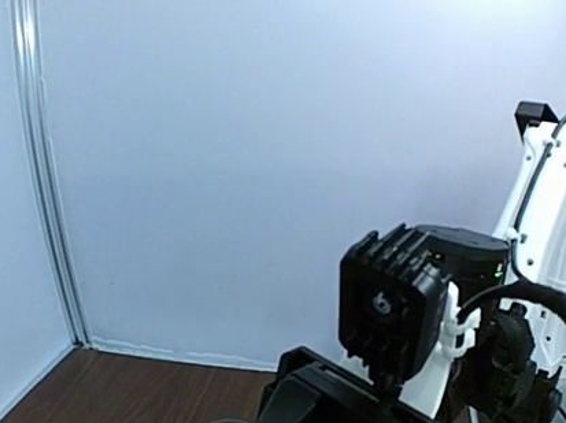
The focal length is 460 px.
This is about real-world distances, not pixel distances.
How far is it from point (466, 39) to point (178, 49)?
420 millimetres

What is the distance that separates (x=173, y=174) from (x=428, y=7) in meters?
0.461

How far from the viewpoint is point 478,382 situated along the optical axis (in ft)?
0.903

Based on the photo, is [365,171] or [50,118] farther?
[50,118]

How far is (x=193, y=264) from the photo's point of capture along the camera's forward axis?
0.762 m

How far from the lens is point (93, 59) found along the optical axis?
0.705 m

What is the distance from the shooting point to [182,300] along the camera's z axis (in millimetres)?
786

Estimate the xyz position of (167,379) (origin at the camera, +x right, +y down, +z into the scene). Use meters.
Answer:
(-0.189, 0.273, 0.702)

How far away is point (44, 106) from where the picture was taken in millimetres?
748

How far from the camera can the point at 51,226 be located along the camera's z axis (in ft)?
2.593

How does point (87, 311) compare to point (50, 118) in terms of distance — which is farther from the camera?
point (87, 311)

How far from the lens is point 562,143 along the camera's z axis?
0.343 metres

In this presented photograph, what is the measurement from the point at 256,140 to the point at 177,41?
0.199m

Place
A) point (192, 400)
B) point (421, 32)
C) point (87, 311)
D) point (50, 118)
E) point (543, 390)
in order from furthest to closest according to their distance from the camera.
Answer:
point (87, 311), point (50, 118), point (192, 400), point (421, 32), point (543, 390)

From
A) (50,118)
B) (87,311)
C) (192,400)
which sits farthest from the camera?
(87,311)

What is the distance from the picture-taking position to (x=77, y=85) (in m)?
0.724

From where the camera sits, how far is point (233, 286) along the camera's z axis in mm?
755

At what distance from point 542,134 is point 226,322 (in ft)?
1.934

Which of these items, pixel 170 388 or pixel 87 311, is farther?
pixel 87 311

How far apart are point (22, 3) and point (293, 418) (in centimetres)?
83.4

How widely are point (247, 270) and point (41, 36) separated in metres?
0.561

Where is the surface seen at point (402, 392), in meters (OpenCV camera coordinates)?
(0.055, 0.082, 0.194)

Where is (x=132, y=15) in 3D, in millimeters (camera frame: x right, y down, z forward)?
(-238, -318, 672)
